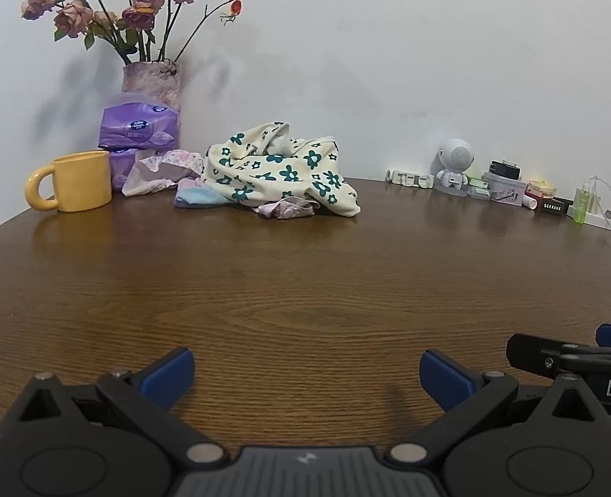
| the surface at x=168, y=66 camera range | 579 millimetres |
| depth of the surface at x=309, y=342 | 208 millimetres |
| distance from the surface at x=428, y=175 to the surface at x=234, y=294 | 652 millimetres |
